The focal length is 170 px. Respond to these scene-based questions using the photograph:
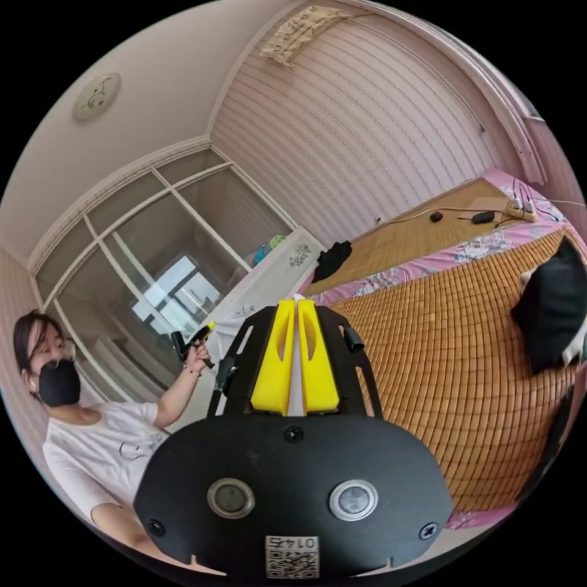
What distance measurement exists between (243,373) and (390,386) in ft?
2.061

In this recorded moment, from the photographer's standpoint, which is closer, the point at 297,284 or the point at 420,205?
the point at 420,205

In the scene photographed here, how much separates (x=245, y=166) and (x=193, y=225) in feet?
3.651

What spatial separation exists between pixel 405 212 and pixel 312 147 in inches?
45.33

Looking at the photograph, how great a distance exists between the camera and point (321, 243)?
2.298 meters

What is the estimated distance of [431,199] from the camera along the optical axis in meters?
1.079

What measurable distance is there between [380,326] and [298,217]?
190.8 centimetres

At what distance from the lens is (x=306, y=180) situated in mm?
1705

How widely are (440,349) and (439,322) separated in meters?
0.118

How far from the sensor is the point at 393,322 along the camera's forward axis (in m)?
0.701

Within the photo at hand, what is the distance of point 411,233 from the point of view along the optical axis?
1.044 m

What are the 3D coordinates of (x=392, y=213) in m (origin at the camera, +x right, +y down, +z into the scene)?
(1.047, -0.931, 1.528)

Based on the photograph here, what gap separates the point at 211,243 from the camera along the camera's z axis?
173.2 cm

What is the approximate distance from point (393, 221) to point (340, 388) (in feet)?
5.903

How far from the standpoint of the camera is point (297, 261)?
2.020 m

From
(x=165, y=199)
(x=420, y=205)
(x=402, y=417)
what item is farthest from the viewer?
(x=165, y=199)

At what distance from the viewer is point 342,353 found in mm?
76

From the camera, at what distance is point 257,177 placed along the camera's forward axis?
6.319ft

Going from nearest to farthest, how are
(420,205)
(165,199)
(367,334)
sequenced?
(367,334) < (420,205) < (165,199)

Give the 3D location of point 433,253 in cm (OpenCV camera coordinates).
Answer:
(77.3, -25.9, 74.5)

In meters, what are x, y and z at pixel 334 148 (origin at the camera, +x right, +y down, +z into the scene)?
(0.397, -1.511, 1.297)

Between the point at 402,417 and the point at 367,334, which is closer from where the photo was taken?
the point at 402,417

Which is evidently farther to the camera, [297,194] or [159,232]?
[297,194]
